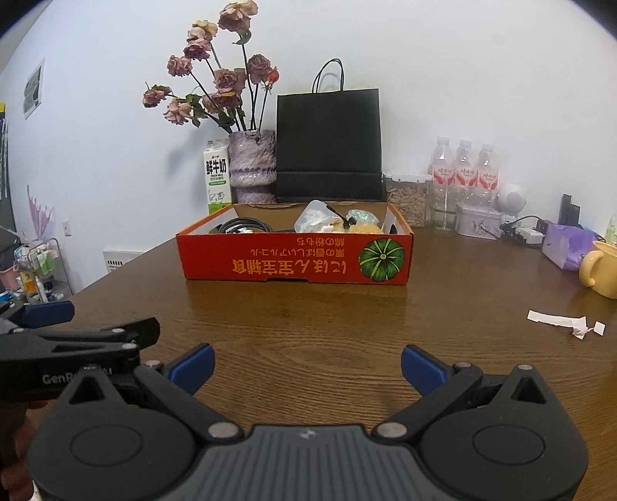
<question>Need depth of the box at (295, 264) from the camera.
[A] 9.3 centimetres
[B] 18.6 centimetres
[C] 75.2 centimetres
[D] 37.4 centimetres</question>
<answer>[D]</answer>
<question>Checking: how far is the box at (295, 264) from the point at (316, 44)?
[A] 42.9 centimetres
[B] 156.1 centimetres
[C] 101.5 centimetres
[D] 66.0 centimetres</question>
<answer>[D]</answer>
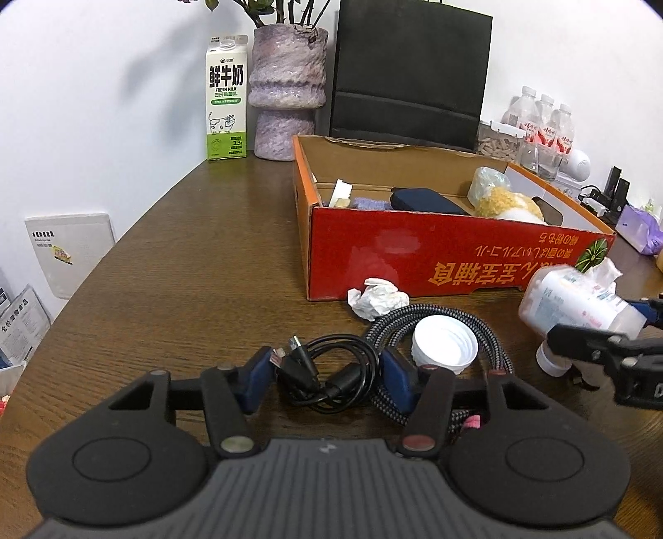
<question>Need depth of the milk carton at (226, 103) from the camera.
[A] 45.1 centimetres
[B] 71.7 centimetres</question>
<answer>[A]</answer>
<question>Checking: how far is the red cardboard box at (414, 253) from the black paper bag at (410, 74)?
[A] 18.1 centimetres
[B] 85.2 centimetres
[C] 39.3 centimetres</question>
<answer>[C]</answer>
